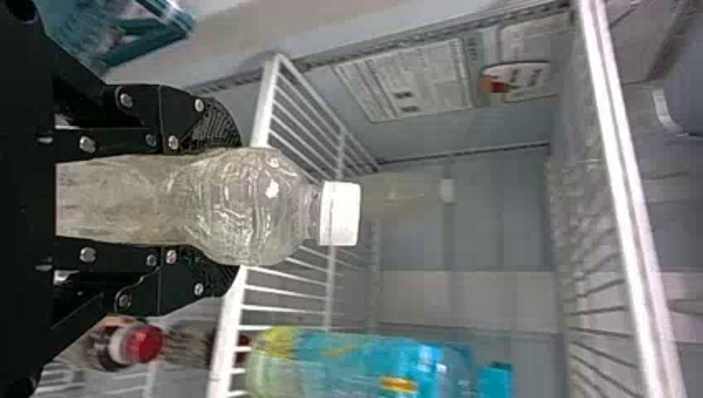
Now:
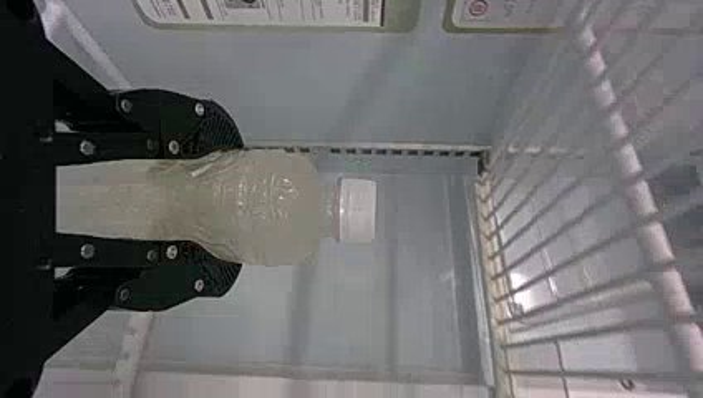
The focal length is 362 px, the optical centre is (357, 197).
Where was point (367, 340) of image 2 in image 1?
[487, 253]
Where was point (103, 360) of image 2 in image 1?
[366, 265]
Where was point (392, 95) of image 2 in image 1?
[485, 127]
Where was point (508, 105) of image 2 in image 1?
[552, 122]
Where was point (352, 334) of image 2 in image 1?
[478, 250]
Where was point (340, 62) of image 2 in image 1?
[456, 121]
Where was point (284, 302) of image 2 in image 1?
[441, 237]
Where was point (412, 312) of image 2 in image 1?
[511, 238]
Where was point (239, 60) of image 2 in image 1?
[408, 128]
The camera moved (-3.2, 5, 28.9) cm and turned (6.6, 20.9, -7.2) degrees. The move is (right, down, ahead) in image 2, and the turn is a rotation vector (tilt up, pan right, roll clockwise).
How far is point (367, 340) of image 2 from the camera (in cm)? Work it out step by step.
In image 1: (487, 253)
Lens distortion: small
With the camera's turn undone = (487, 253) rotated by (-6.6, -20.9, 7.2) degrees = (341, 300)
Shift in y = 300 - 340 = -40 px
Pixels from centre = 300 - 197 = 103 px
Depth = (focal length * move down - pixels from centre * move ahead) / shift = (362 * 5 - 103 * 28.9) / (-40) = (1810 - 2976.7) / (-40) = -1166.7 / (-40) = 29.2 cm
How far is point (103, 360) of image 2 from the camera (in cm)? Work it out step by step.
In image 1: (366, 265)
Lens distortion: small
With the camera's turn undone = (366, 265) rotated by (-6.6, -20.9, 7.2) degrees = (215, 308)
Shift in x = 215 - 103 = 112 px
Pixels from centre = 215 - 357 = -142 px
Depth = (focal length * move right - pixels from centre * move ahead) / shift = (362 * (-3.2) - (-142) * 28.9) / 112 = (-1158.4 - (-4103.8)) / 112 = 2945.4 / 112 = 26.3 cm
